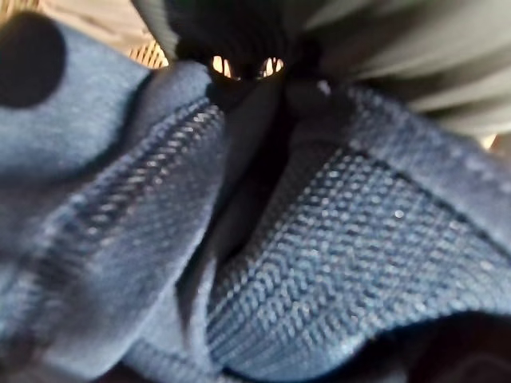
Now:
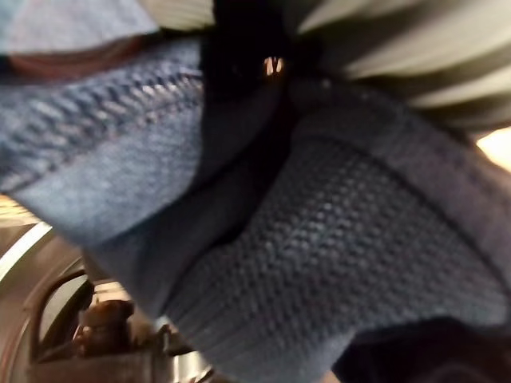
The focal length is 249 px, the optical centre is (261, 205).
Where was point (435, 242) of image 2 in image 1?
moved
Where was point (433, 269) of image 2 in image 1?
moved
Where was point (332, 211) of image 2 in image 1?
moved
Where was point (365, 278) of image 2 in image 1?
moved
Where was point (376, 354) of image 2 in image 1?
on the gripper
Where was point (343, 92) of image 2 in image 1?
on the gripper
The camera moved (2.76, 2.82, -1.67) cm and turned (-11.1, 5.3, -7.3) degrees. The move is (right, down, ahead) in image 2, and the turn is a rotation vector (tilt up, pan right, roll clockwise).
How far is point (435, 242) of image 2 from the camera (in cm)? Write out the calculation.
In image 1: it moved, so can't triangulate
Depth ≈ 5.4 cm
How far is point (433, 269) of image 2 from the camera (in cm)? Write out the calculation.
In image 1: it moved, so can't triangulate
Depth ≈ 5.3 cm
